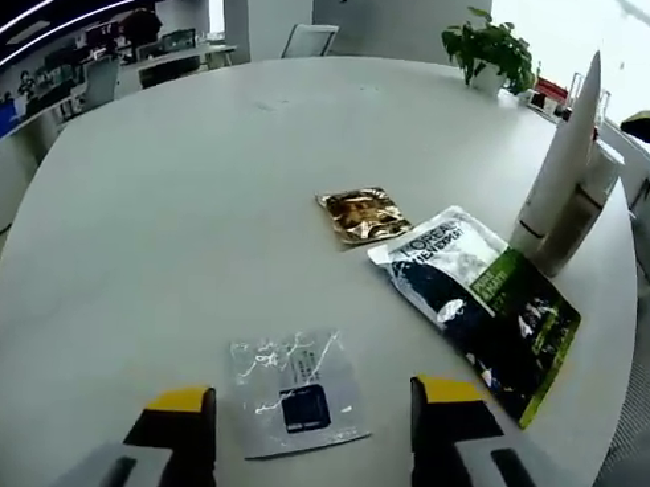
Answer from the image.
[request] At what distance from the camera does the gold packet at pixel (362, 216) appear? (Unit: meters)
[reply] 0.220 m
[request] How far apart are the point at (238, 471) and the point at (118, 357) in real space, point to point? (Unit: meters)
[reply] 0.096 m
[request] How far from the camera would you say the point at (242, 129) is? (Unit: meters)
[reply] 0.344 m
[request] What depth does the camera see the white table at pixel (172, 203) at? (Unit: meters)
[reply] 0.225 m
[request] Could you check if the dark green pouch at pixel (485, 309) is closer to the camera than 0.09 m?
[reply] no
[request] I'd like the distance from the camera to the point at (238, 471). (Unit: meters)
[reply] 0.091 m
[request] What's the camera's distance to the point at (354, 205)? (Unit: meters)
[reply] 0.230 m
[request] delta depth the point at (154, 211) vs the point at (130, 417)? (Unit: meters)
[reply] 0.118 m
